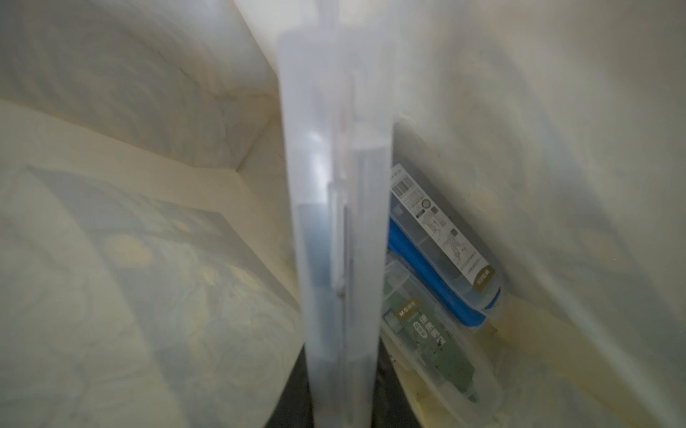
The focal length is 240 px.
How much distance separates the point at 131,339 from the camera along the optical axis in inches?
3.33

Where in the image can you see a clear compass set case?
(334,222)

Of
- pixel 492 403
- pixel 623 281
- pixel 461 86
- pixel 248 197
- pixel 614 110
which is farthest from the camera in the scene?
pixel 248 197

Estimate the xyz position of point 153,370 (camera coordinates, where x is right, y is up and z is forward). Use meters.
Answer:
(-0.067, -0.052, 0.084)

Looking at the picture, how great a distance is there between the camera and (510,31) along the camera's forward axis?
0.08 m

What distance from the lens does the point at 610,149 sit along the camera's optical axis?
0.07 m

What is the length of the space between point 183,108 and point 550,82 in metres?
0.24

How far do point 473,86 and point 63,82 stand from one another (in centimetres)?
21.2

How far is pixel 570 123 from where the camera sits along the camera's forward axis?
0.246 feet

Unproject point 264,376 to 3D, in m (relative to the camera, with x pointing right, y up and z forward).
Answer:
(-0.037, -0.074, 0.115)

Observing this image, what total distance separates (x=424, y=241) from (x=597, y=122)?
0.13m

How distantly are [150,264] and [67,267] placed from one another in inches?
1.02

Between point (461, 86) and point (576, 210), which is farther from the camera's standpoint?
point (461, 86)

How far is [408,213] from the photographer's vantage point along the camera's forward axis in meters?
0.19

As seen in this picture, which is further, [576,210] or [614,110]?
[576,210]

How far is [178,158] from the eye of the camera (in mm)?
223

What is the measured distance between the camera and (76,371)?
2.81 inches

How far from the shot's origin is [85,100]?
14.2cm
